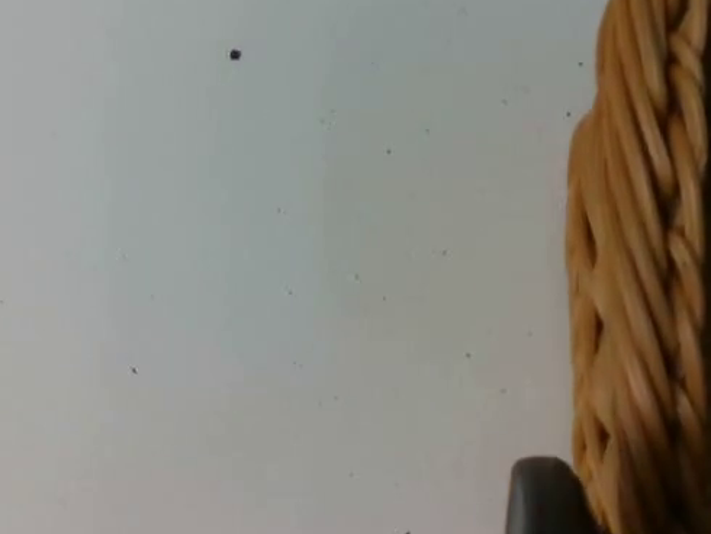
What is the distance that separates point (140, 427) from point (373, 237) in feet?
0.21

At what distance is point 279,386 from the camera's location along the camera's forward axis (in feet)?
0.64

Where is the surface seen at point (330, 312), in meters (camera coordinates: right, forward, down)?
(-0.006, 0.198, 0.010)

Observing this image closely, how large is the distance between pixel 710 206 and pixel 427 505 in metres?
0.09

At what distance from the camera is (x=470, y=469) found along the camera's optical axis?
0.20 meters

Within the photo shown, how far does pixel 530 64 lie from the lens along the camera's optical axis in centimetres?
20.9

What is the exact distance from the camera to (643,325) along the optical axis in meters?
0.15

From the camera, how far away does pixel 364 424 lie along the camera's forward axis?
0.645 feet

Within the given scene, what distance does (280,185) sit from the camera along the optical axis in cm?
19.9

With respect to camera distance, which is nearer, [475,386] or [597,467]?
[597,467]

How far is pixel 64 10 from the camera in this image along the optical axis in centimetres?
19.5

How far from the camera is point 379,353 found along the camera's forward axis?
199mm

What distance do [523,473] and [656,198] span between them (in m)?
0.06

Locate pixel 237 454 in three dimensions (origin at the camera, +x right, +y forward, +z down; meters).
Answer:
(-0.025, 0.191, 0.040)

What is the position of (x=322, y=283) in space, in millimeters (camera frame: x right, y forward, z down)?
(-7, 199, 4)

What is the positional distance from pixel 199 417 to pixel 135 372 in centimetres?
1.7

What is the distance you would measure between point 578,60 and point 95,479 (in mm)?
143

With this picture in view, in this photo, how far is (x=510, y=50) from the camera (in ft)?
0.68

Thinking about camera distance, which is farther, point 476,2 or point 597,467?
point 476,2

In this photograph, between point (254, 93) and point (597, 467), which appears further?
point (254, 93)

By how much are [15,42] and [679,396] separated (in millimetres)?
150
